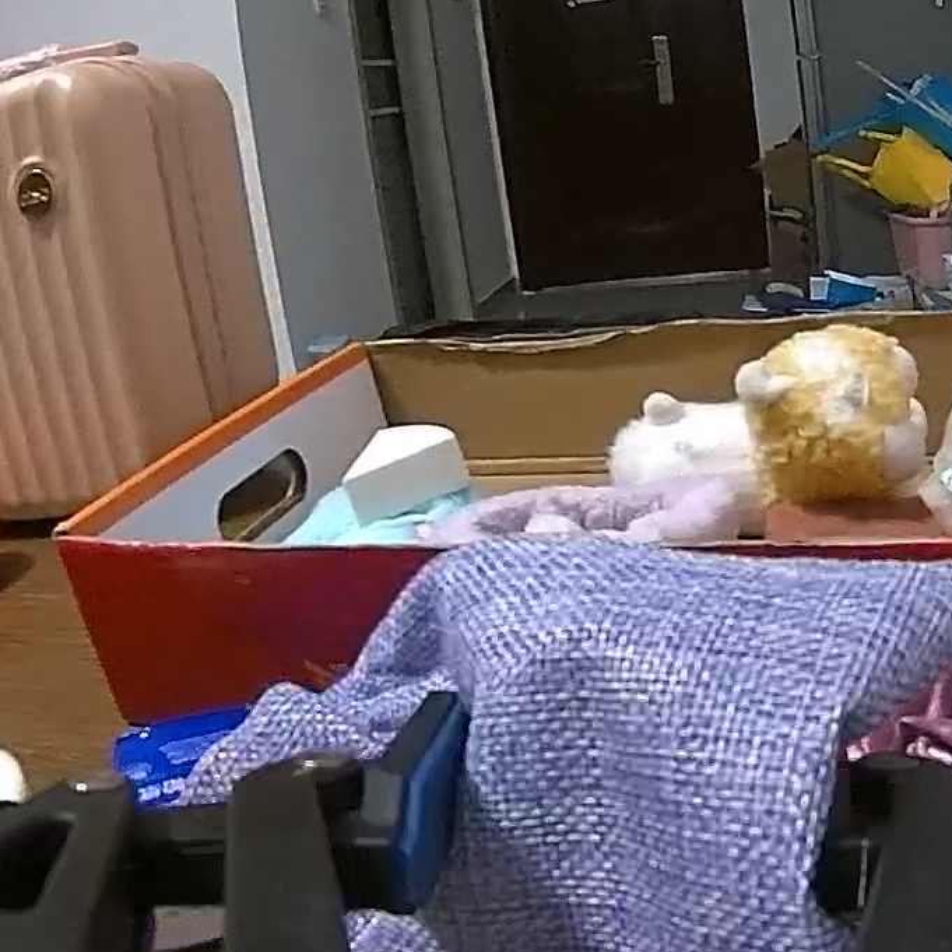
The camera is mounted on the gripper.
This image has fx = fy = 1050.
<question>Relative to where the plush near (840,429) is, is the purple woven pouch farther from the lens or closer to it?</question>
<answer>Closer</answer>
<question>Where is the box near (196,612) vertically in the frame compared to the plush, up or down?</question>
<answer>Down</answer>
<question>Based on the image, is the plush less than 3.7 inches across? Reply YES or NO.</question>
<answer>YES</answer>
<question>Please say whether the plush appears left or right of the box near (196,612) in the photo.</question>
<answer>Right</answer>
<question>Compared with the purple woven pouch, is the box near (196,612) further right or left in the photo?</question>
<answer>Left</answer>
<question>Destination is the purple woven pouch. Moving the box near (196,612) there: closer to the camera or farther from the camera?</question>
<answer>Closer</answer>
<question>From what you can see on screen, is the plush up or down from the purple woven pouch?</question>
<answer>Up</answer>
